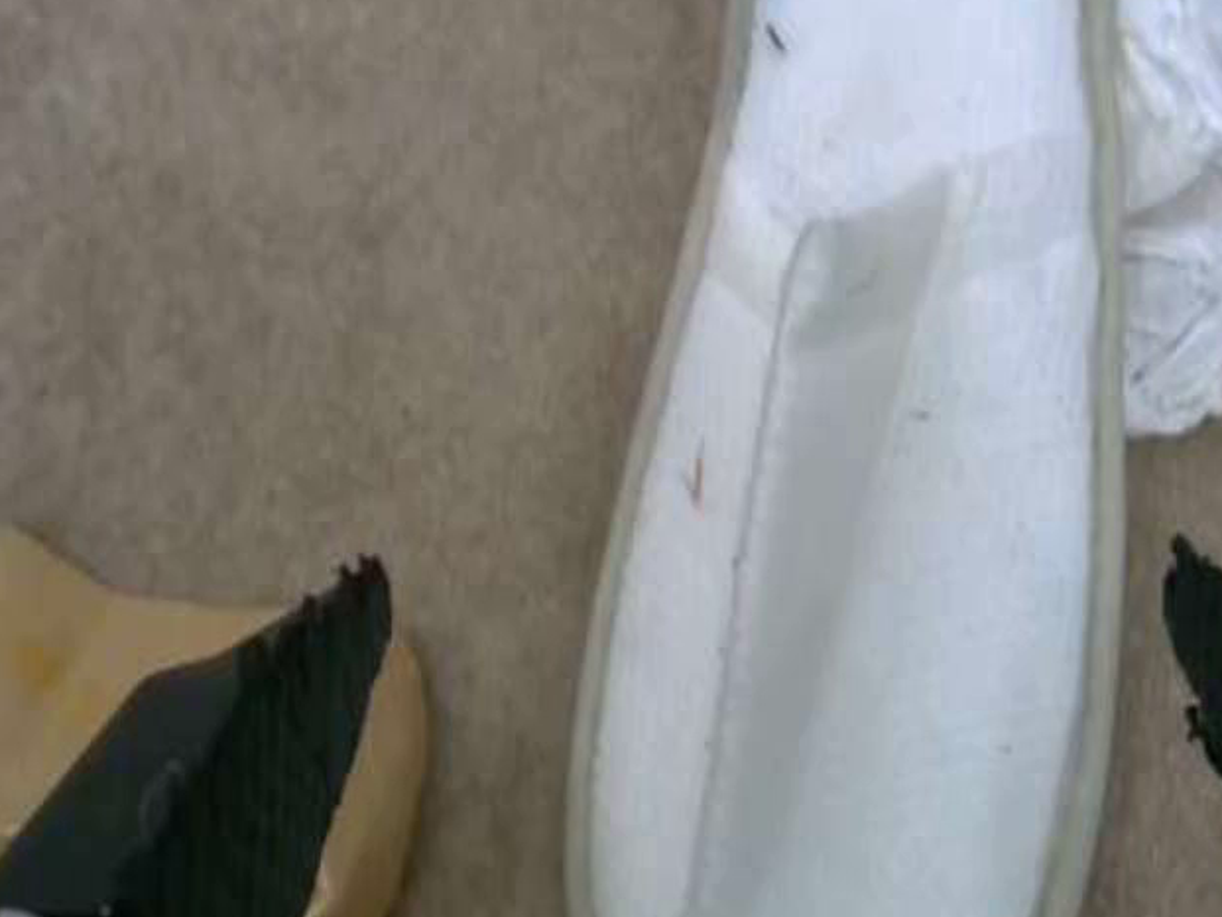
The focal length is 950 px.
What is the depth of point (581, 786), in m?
0.205
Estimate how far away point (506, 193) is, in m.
0.251
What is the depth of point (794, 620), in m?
0.182
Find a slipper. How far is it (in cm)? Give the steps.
Position in the image: (853, 675)
Edges: (616, 516), (1121, 569)
Apparent size = √((1121 - 616)² + (569 - 516)²) = 508 px
Real size ≈ 10.6 cm
Distance from the camera = focal length · real size / apparent size = 950 · 10.6 / 508 = 19.8 cm
